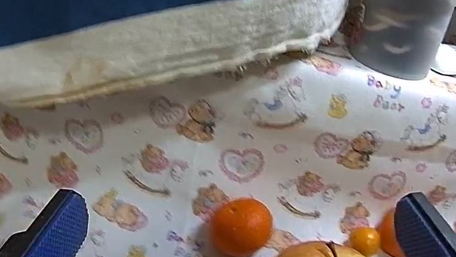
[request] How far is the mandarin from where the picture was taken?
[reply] The depth is 25.8 cm.
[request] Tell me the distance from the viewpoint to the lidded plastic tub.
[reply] Approximately 26.1 cm.
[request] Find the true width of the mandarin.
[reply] The mandarin: about 5.2 cm.
